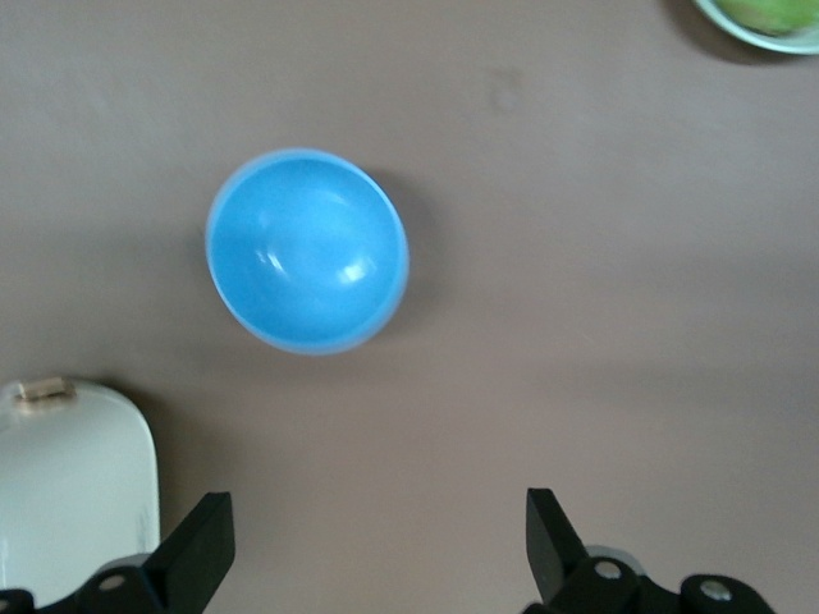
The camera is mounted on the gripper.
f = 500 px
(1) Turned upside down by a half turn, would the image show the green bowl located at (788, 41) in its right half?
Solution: no
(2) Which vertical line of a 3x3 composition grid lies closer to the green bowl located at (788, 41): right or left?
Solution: right
